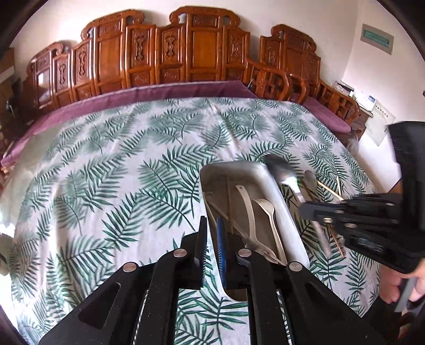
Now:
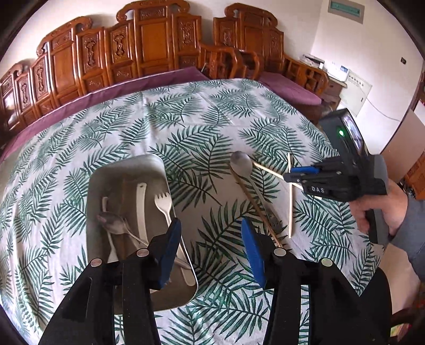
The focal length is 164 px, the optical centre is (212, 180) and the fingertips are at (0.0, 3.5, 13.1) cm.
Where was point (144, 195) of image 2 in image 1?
[248, 197]
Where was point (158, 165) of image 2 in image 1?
[260, 172]
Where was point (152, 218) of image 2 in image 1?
[255, 217]
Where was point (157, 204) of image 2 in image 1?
[262, 206]
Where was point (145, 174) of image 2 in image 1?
[244, 178]
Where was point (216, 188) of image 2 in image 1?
[296, 198]
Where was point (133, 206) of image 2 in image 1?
[239, 206]
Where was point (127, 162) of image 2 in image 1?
[234, 165]
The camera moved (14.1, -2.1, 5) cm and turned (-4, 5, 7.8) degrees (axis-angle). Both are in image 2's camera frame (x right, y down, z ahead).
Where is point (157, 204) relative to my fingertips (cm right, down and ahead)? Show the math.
Same point in image 1: (262, 206)
Lens distortion: small
Without the rotation = (262, 206) rotated by (4, -5, -7.8) degrees = (249, 188)
Shift in x = 249 − 157 = 92 px
Pixels from centre = 249 − 212 = 37 px
Depth = (focal length × move right − pixels from centre × move ahead) / shift = (164 × 14.1 − 37 × 5) / 92 = (2312.4 − 185) / 92 = 2127.4 / 92 = 23.1 cm
Right of the camera ≈ -8.1 cm
Down from the camera ≈ 3.5 cm
From the fingertips = (right, down, depth) − fingertips = (-8.1, 3.5, 23.1) − (0.0, 3.5, 13.1) = (-8.1, 0.0, 10.0) cm
If I closed now, would that point be between the fingertips? no
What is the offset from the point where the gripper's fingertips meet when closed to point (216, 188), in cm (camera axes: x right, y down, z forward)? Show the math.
Same point in image 1: (296, 198)
Lens distortion: too large to triangulate
Estimated depth ≈ 27.2 cm
Right of the camera = (x − centre x) × depth / focal length = (216 − 212) × 27.2 / 164 = 0.7 cm
Down from the camera = (y − centre y) × depth / focal length = (188 − 180) × 27.2 / 164 = 1.3 cm
From the fingertips = (right, down, depth) − fingertips = (0.7, 1.3, 27.2) − (0.0, 3.5, 13.1) = (0.7, -2.2, 14.1) cm
If I closed now, would that point be between the fingertips? no
